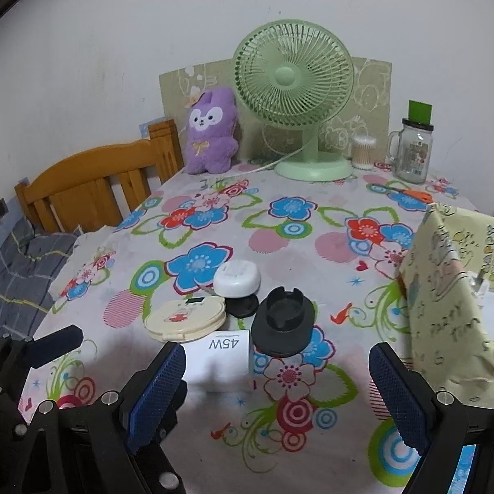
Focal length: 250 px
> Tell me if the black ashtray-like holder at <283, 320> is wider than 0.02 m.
Yep.
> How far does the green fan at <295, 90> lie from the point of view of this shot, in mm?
326 mm.
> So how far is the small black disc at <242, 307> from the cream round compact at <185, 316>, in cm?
5.8 cm.
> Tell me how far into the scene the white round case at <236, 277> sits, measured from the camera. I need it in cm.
23.7 cm.
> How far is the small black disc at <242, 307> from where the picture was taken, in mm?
238 mm.
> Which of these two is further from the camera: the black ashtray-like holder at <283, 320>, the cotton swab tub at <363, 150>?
The cotton swab tub.
